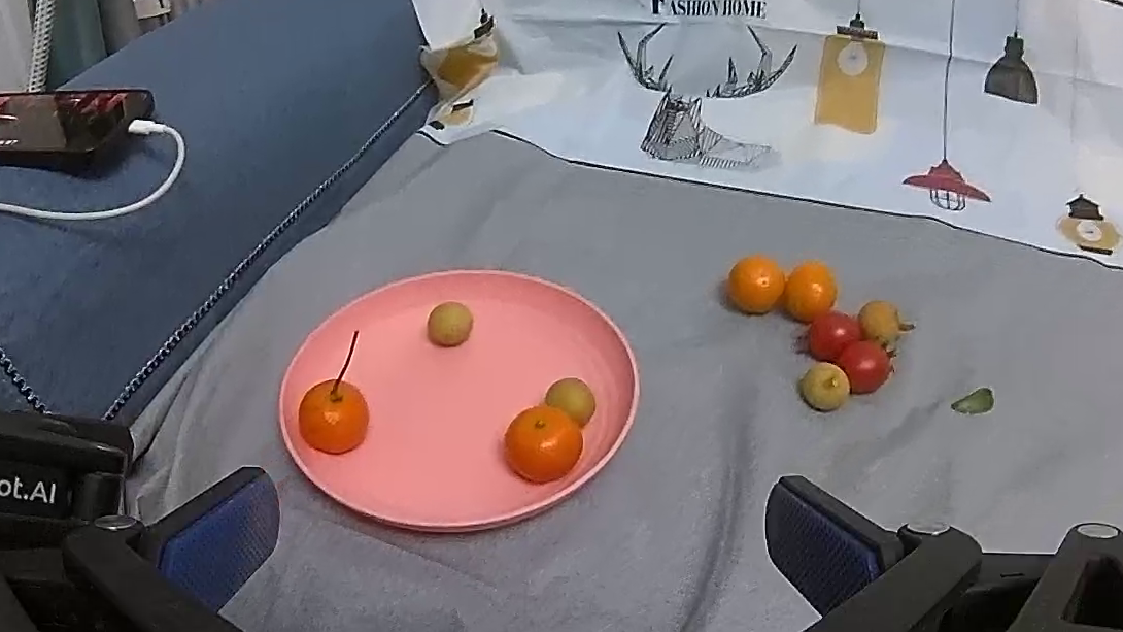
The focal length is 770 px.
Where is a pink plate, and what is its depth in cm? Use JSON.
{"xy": [367, 495], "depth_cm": 38.3}
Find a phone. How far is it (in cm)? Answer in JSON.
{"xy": [47, 127], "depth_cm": 39.6}
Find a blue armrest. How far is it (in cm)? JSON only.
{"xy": [140, 245], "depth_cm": 40.6}
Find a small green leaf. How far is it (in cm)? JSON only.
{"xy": [972, 400], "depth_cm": 40.8}
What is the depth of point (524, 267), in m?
0.542
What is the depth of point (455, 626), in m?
0.322
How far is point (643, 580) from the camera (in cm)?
34.3
